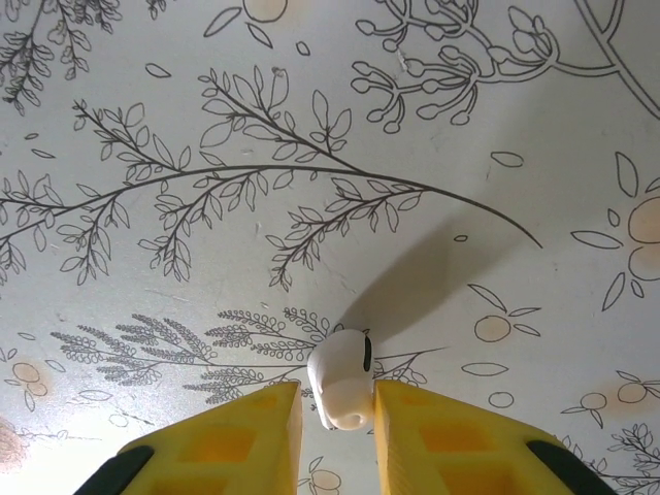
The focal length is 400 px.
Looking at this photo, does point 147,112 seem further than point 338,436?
No

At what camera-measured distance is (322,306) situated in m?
0.10

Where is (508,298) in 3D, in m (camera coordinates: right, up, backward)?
(0.042, -0.012, -0.096)

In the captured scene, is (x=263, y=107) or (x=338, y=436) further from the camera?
(x=338, y=436)

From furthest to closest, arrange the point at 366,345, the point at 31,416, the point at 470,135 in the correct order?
the point at 31,416, the point at 366,345, the point at 470,135

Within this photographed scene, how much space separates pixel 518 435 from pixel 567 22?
7.4cm

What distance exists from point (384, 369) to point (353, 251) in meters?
0.04

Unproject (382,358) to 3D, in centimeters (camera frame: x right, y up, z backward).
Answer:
(1.3, -2.9, -10.7)

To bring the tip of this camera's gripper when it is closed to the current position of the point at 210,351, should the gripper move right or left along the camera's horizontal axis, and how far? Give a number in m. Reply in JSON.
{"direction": "left", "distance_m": 0.036}

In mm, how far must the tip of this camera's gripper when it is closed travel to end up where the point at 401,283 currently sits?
31

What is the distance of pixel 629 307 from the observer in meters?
0.09

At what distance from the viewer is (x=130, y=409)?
0.13m

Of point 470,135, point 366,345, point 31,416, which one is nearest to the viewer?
point 470,135

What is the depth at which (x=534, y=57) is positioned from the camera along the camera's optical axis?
0.08m

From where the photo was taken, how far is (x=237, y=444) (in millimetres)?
72

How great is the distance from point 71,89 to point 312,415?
10.4 centimetres

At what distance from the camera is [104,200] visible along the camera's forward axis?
100 mm

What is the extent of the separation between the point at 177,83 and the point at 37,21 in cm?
3.2

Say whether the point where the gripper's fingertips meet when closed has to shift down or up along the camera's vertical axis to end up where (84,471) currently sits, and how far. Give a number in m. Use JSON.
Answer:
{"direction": "down", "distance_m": 0.044}

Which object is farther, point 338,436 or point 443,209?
point 338,436

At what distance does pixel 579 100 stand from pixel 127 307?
12.0cm

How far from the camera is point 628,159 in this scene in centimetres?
8.1

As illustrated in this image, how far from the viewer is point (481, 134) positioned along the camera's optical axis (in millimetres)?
83

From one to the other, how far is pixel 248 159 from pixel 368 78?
0.104ft

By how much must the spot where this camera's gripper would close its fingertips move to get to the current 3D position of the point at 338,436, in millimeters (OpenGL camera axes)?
(1, -21, -26)

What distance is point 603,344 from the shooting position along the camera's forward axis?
3.82 inches

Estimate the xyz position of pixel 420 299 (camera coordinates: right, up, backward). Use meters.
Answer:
(0.021, -0.013, -0.099)
